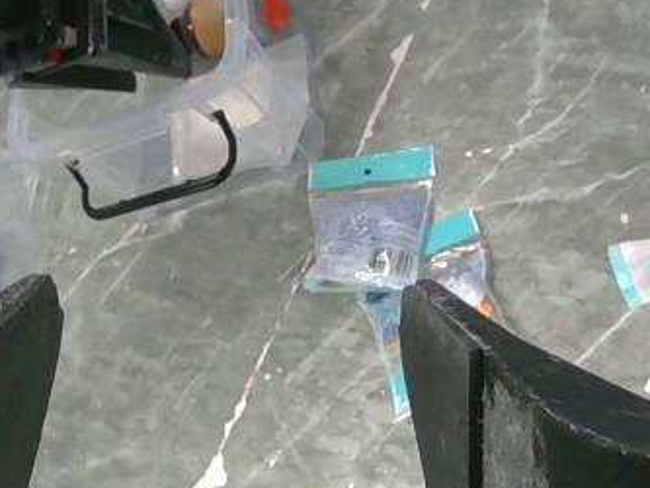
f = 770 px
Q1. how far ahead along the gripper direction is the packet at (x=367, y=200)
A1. The packet at (x=367, y=200) is 20.8 centimeters ahead.

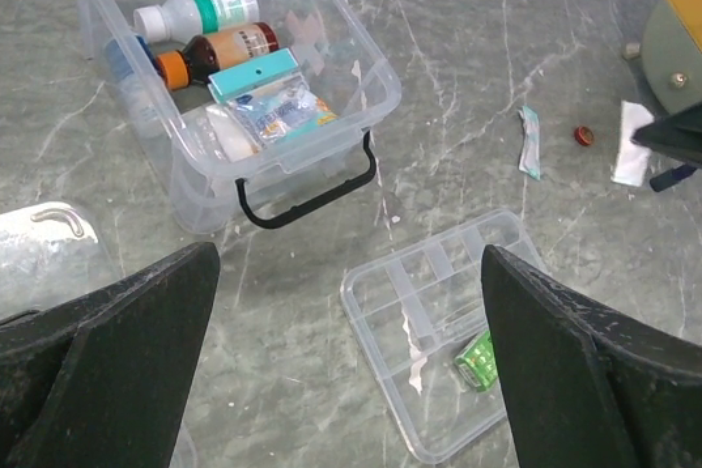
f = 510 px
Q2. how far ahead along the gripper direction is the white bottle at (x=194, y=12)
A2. The white bottle at (x=194, y=12) is 30.5 centimeters ahead.

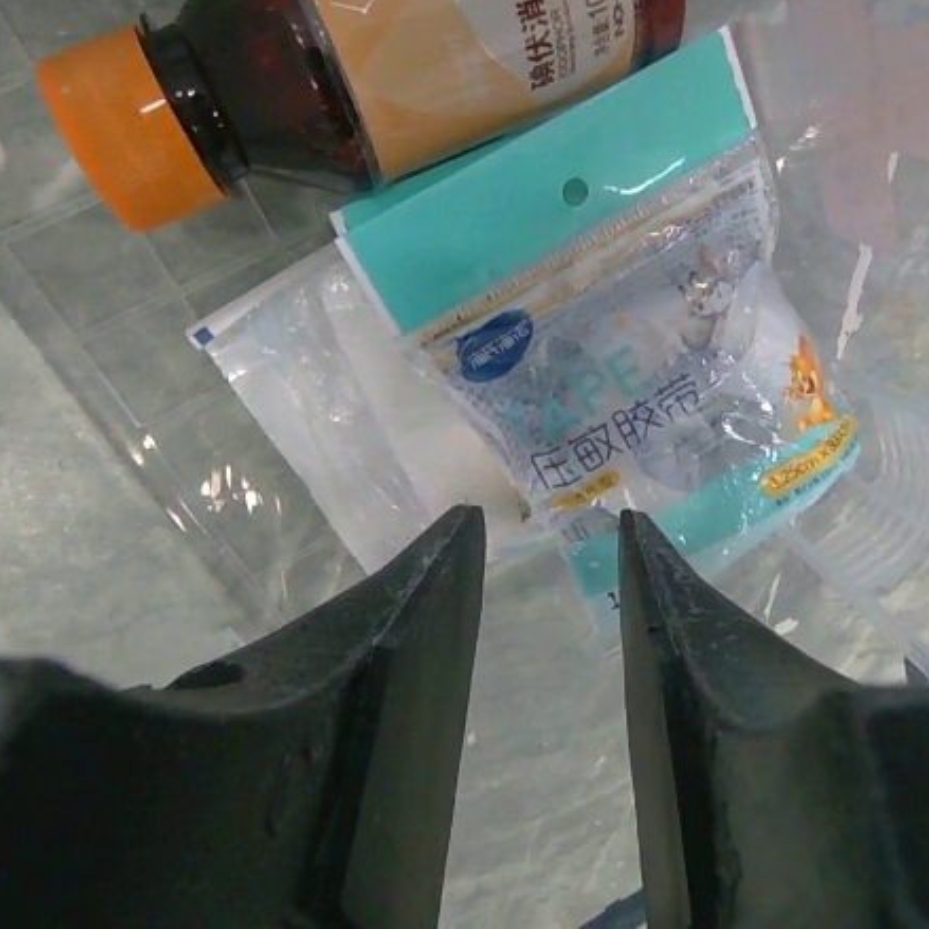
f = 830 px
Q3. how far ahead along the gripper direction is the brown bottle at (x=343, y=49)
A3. The brown bottle at (x=343, y=49) is 3.8 centimeters ahead.

